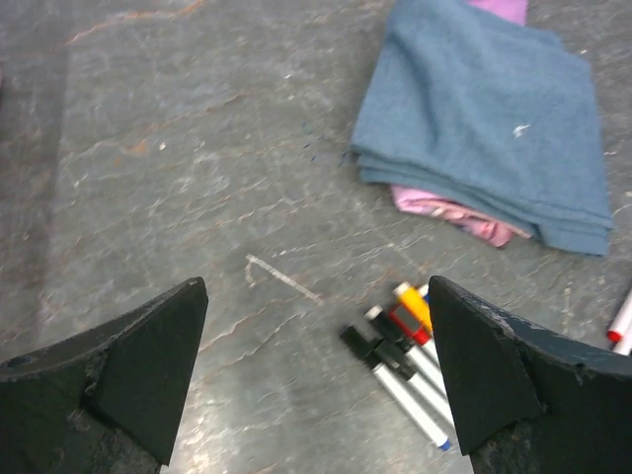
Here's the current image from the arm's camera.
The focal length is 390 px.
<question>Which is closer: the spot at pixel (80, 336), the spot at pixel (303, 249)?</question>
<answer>The spot at pixel (80, 336)</answer>
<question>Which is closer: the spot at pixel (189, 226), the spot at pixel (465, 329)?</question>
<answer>The spot at pixel (465, 329)</answer>
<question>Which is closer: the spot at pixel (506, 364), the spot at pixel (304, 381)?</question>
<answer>The spot at pixel (506, 364)</answer>
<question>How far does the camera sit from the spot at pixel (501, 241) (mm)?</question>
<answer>About 324 mm</answer>
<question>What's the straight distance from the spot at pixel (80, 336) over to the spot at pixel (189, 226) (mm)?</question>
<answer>About 220 mm</answer>
